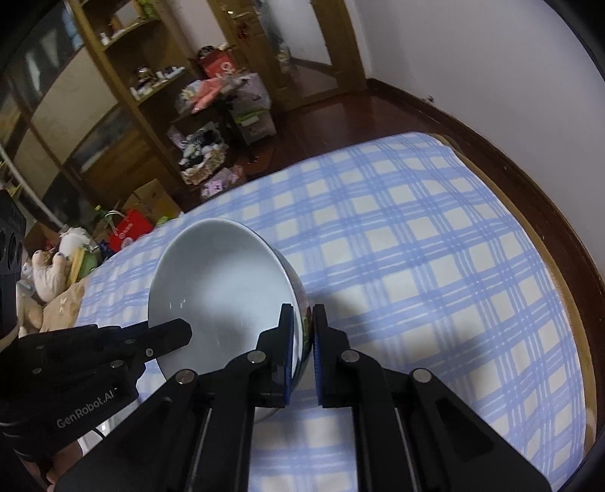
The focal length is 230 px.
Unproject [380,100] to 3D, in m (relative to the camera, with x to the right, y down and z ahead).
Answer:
(0.593, -1.131, 1.419)

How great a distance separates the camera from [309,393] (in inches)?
6.96

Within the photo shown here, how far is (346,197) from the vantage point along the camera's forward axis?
0.286 metres

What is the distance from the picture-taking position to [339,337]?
0.299 feet

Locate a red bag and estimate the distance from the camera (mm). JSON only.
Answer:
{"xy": [128, 226], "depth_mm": 883}

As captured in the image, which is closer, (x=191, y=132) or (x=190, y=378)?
(x=190, y=378)

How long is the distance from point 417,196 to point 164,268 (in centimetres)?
27.4

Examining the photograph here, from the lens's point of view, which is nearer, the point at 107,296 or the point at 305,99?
the point at 107,296

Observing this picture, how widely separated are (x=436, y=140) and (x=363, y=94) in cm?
164.4

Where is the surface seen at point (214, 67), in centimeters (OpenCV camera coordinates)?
(-56.6, -119.0, 108.8)

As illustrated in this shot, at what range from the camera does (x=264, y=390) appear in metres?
0.066

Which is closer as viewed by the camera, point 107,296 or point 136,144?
point 107,296

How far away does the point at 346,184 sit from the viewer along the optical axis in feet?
0.984

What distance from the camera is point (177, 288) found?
142mm

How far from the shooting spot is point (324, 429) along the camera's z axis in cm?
15.4

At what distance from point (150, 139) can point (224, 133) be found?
0.490 metres

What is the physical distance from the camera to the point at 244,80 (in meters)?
0.960

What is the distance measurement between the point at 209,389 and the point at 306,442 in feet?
0.496
